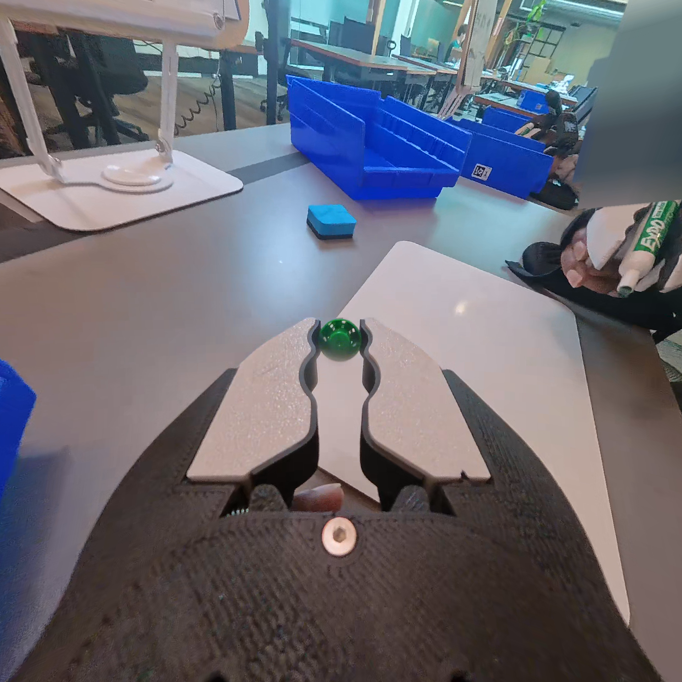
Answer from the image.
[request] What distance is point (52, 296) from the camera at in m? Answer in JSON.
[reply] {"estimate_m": 0.220}
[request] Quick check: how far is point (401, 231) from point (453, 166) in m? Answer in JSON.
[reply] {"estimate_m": 0.209}
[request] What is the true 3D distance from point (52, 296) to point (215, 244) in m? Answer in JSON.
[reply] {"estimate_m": 0.140}
